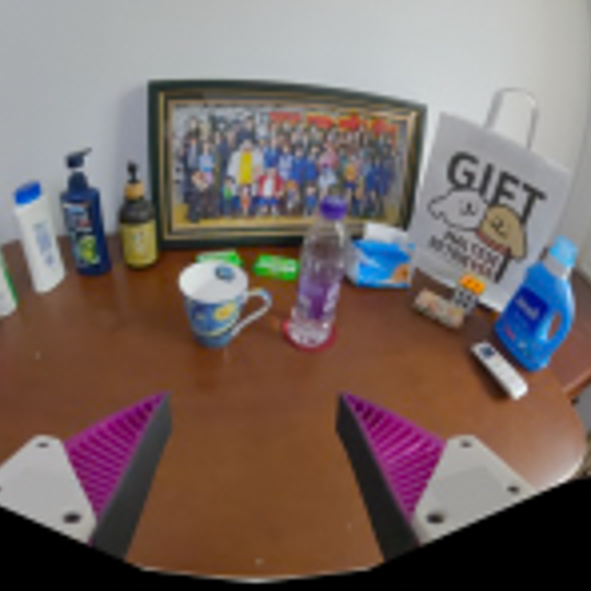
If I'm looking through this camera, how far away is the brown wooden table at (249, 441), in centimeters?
~40.2 centimeters
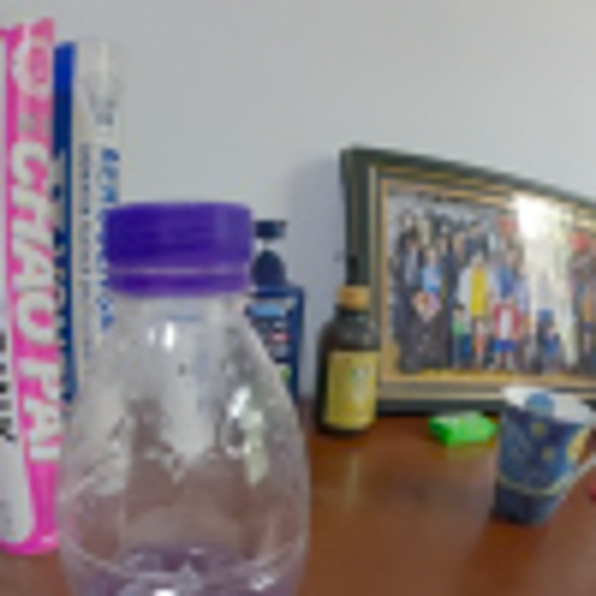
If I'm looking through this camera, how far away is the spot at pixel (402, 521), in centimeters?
~40.4 centimeters
